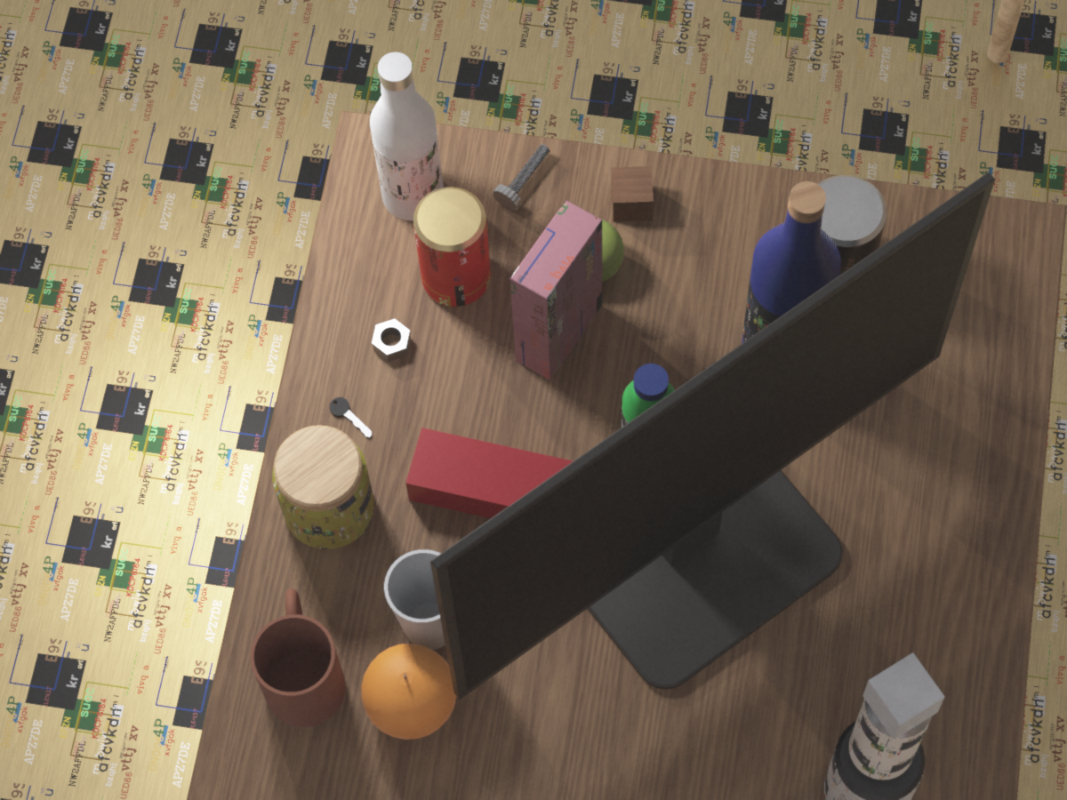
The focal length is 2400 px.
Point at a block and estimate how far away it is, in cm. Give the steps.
Location: (474, 473)
Opposite edges: (479, 516), (495, 443)
Span in pixels = √((495 - 479)² + (516 - 443)²) = 75 px
True span ≈ 6.7 cm
Distance from the camera = focal length · true span / span in pixels = 2400 · 6.7 / 75 = 214.4 cm
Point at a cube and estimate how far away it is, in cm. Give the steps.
Location: (903, 696)
Opposite edges: (876, 715), (930, 676)
Span in pixels = √((930 - 876)² + (715 - 676)²) = 67 px
True span ≈ 5.2 cm
Distance from the camera = focal length · true span / span in pixels = 2400 · 5.2 / 67 = 186.3 cm
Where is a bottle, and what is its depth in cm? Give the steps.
Location: (404, 139)
Opposite edges: (373, 140), (435, 131)
Span in pixels = √((435 - 373)² + (140 - 131)²) = 63 px
True span ≈ 5.7 cm
Distance from the camera = focal length · true span / span in pixels = 2400 · 5.7 / 63 = 217.1 cm
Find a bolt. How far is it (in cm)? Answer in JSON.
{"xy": [512, 191], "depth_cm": 228.8}
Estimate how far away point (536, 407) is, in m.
2.23
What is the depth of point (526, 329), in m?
2.17
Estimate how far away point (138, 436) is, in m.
3.00
